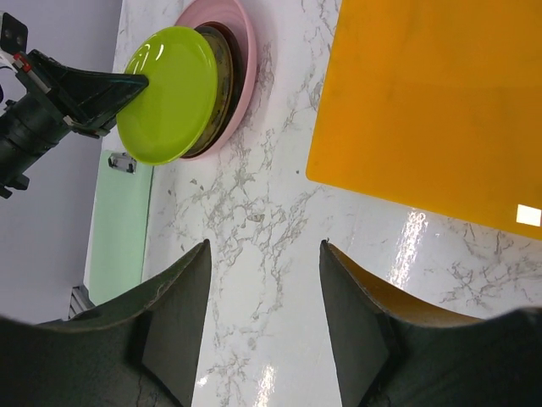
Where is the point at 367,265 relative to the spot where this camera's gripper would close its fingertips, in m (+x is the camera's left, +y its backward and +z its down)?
(-0.080, -0.116, 0.029)

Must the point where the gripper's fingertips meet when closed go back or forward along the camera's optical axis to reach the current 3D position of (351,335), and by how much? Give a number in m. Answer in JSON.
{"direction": "back", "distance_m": 0.056}

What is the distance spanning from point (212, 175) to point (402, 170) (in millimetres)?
235

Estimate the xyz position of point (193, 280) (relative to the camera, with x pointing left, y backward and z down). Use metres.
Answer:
(0.026, -0.111, 0.025)

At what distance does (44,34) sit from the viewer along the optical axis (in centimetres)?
59.7

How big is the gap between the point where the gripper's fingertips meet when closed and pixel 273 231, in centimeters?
18.8

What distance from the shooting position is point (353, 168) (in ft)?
0.901

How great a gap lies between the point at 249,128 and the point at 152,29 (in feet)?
1.021

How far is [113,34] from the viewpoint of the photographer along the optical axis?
0.672 metres

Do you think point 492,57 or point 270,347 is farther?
point 270,347

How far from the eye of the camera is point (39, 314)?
0.728 metres

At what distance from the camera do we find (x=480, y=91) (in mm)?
209

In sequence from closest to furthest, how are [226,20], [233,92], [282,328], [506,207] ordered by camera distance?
[506,207]
[282,328]
[233,92]
[226,20]

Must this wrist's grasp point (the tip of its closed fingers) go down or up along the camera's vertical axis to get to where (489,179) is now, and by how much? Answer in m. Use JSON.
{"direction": "up", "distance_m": 0.036}

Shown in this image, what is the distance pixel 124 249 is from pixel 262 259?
1.087 ft

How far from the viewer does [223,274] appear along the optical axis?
0.388m

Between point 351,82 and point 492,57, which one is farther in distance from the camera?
point 351,82

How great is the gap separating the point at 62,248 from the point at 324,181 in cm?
67.2

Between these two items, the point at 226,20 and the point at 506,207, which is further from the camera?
the point at 226,20

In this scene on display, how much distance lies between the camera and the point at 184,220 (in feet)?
1.472

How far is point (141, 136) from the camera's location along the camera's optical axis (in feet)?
1.288

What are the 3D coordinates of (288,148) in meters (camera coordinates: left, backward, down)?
(-0.019, -0.326, -0.055)

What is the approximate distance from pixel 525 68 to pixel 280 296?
0.845 ft

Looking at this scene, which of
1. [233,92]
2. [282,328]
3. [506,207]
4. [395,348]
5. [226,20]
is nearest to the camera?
[395,348]

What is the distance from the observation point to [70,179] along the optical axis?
69.4 centimetres

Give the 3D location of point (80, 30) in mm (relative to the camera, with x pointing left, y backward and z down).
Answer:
(364, -632, -334)

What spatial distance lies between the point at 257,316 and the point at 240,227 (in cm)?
9.7
